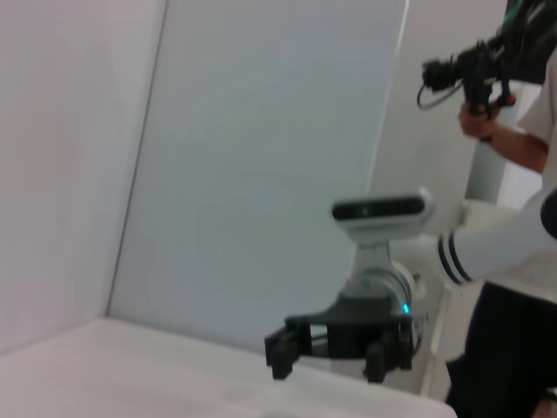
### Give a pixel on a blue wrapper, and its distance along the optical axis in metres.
no blue wrapper in view

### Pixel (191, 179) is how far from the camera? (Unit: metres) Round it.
0.86 metres

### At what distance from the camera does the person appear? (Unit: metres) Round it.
1.11 metres

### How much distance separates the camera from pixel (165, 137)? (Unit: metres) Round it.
0.86 metres

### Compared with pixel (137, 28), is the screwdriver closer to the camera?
screwdriver not visible

